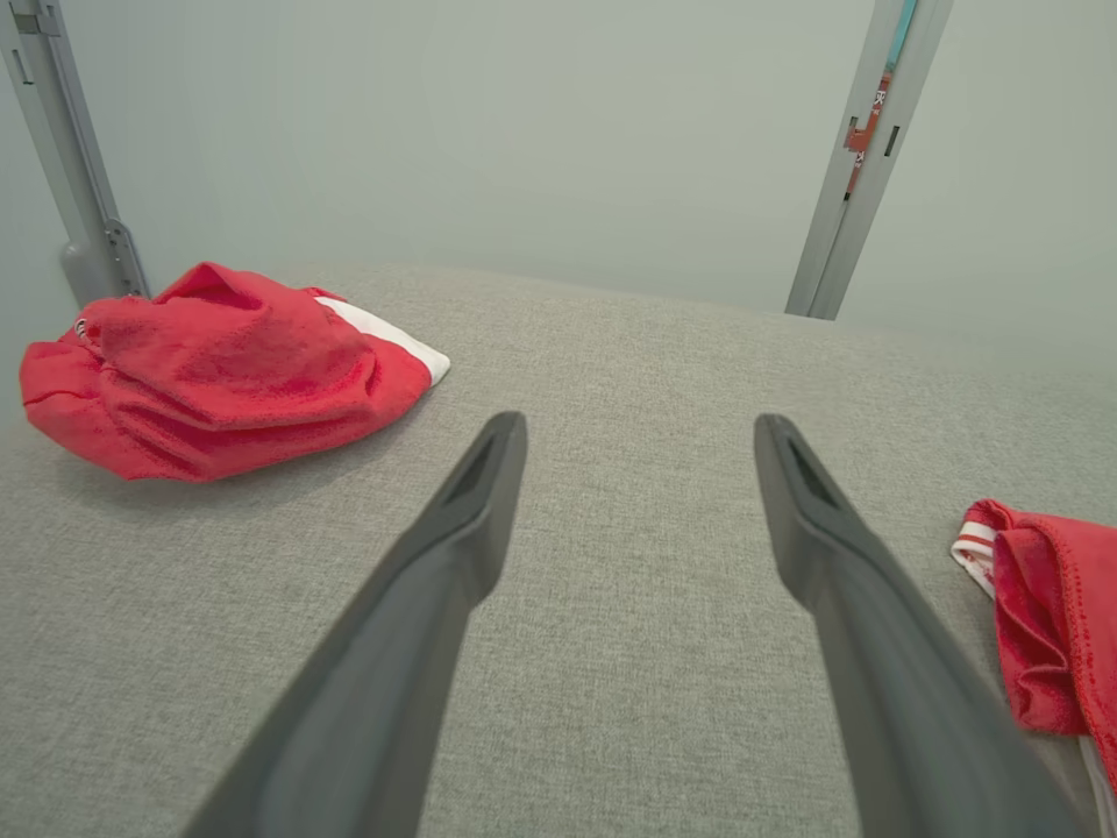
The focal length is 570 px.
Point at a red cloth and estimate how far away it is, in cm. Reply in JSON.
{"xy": [207, 382], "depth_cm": 20.9}
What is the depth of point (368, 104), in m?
0.690
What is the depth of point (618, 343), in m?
0.386
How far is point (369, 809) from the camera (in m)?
0.054
